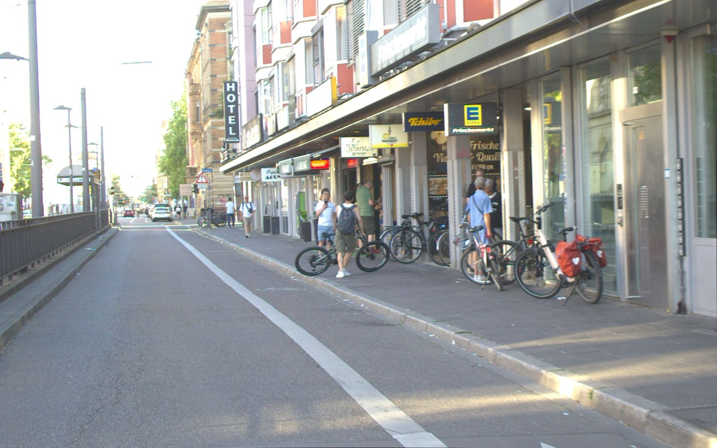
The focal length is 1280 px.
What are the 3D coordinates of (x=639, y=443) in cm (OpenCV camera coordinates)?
(181, 142, 819)

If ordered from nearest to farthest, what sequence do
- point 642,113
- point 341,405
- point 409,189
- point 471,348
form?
point 341,405
point 471,348
point 642,113
point 409,189

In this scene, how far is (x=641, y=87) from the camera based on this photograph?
49.0 feet

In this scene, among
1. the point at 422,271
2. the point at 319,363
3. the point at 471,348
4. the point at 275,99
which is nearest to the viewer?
the point at 319,363

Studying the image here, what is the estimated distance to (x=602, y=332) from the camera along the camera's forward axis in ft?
43.2

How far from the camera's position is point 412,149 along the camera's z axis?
26.8 metres

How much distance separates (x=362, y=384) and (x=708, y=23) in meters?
5.35

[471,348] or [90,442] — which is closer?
[90,442]

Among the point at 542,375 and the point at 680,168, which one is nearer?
the point at 542,375

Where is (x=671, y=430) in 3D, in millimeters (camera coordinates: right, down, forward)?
(1948, 1298, 7912)

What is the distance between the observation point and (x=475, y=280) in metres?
19.1

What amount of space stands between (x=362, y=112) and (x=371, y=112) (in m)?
0.35

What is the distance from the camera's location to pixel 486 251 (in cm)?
1921

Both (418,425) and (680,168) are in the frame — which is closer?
(418,425)

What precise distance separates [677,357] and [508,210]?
1154cm

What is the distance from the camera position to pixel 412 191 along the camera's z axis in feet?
93.3

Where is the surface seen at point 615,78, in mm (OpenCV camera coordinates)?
(3727, -2014, 18380)

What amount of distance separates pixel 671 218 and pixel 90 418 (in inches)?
289

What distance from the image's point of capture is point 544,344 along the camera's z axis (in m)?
12.4

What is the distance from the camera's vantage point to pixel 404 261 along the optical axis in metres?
27.7

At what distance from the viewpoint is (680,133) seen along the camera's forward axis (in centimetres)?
1349

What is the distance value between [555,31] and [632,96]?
1.38m

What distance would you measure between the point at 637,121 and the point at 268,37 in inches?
1652
